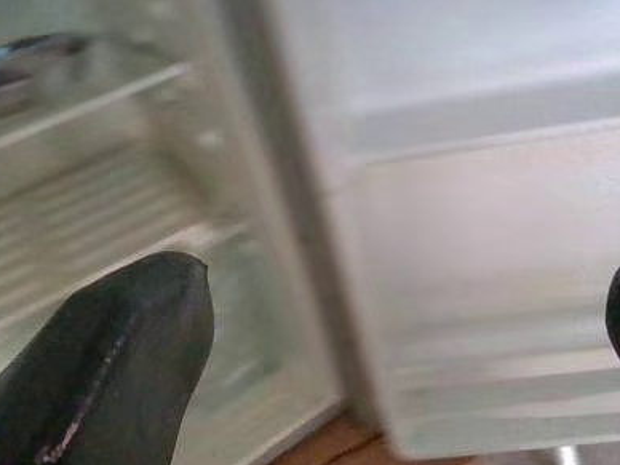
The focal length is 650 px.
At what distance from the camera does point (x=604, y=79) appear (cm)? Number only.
43.6
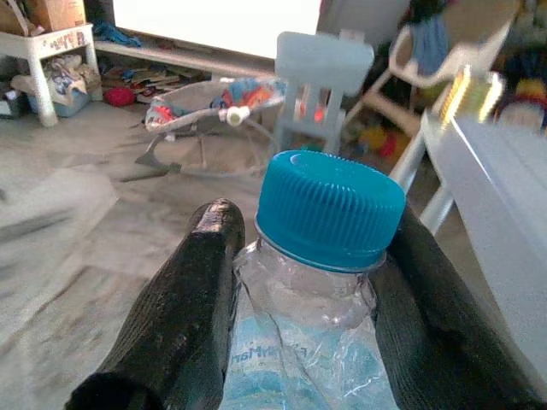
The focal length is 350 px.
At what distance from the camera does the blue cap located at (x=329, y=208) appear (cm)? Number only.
6.2
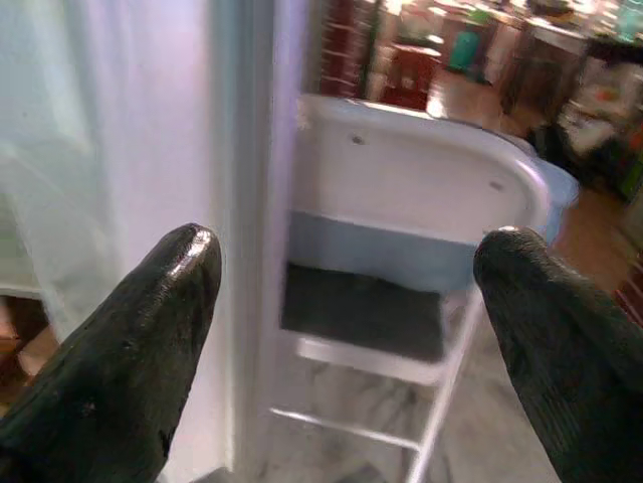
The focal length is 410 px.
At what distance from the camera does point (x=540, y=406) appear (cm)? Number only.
7.6
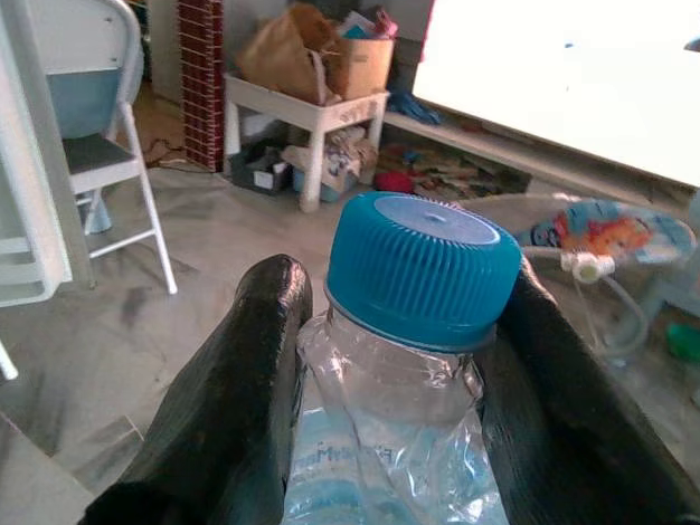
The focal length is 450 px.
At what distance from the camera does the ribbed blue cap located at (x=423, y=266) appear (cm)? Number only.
6.3
